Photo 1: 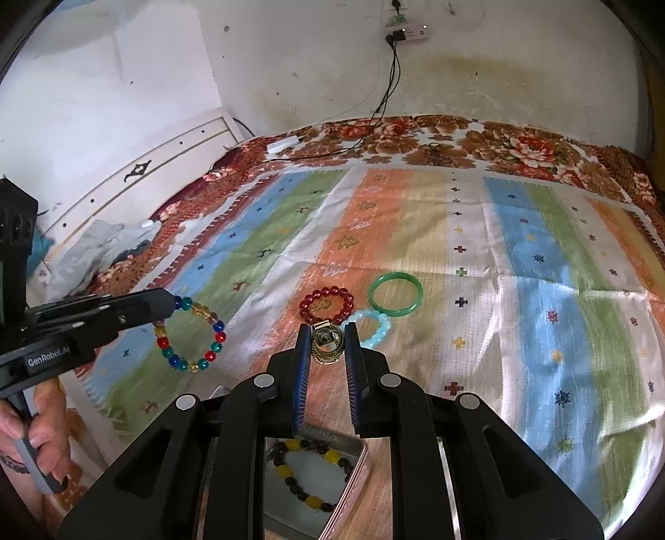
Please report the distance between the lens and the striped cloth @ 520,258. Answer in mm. Approximately 316mm
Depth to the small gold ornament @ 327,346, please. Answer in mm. Approximately 115mm
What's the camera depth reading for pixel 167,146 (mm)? Approximately 838mm
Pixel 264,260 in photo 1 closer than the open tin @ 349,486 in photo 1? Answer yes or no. No
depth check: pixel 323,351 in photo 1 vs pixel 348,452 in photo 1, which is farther Pixel 348,452 in photo 1
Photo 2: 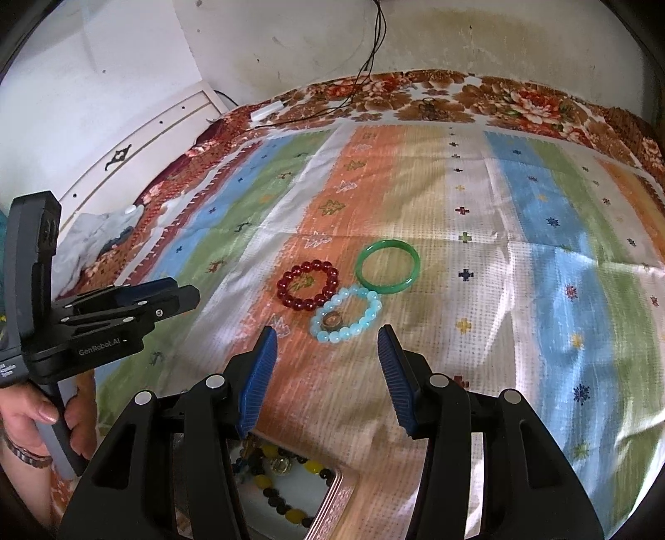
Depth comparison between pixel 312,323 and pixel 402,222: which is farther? Pixel 402,222
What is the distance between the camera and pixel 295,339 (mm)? Approximately 248mm
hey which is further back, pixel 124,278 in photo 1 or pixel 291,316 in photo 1 Pixel 124,278 in photo 1
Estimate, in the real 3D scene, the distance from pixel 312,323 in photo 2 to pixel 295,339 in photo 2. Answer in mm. Approximately 23mm
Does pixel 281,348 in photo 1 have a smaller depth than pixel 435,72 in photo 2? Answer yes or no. Yes
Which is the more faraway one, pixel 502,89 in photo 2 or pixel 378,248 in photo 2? Pixel 502,89 in photo 2
